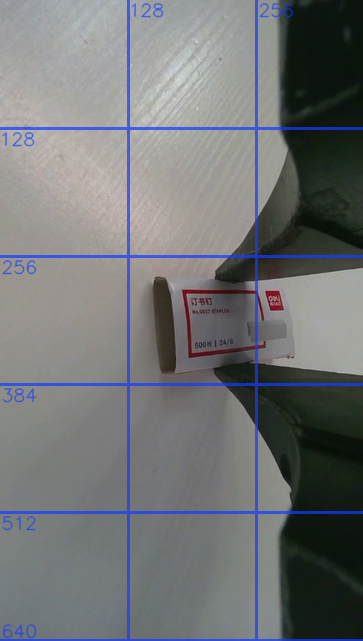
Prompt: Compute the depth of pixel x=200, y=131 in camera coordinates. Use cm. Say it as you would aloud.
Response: Sixteen centimetres.

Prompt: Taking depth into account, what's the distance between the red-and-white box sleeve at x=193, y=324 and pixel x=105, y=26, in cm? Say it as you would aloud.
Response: Thirteen centimetres.

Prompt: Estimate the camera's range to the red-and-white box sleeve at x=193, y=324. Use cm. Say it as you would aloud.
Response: Thirteen centimetres.

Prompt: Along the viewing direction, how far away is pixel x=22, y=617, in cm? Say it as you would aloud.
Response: Ten centimetres.

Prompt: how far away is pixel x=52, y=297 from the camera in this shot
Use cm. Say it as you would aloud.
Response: Eleven centimetres.

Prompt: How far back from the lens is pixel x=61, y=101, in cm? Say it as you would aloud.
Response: Twelve centimetres.

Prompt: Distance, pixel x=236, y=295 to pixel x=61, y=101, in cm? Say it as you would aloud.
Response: Ten centimetres.

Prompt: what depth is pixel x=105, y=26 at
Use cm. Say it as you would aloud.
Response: Fourteen centimetres.

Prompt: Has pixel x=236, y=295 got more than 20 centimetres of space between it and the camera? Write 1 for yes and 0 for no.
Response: 0

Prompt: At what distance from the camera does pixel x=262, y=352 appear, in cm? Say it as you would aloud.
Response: Fifteen centimetres.

